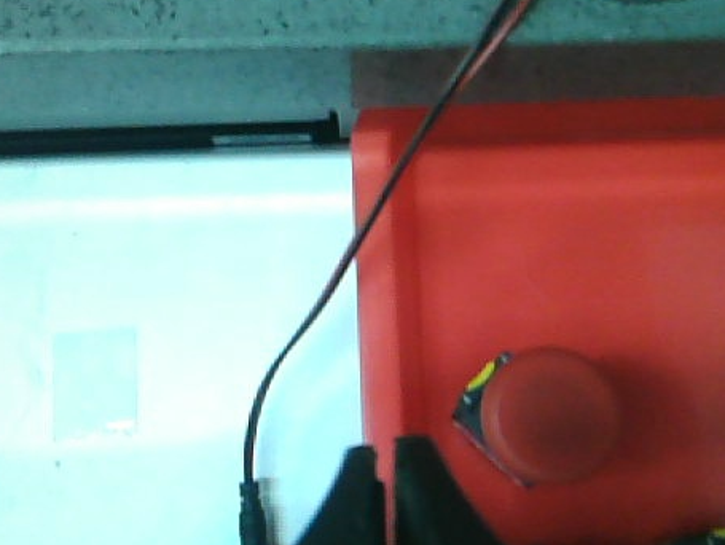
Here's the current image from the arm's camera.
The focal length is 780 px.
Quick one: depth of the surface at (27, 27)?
22.3cm
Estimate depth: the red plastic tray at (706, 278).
29.6cm
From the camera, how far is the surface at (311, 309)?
29.9cm
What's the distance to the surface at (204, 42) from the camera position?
22.1cm
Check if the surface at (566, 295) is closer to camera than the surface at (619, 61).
No
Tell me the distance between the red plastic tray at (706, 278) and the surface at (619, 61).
10.8cm
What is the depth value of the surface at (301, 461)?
28.5cm
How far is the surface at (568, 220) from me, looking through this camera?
30.4cm
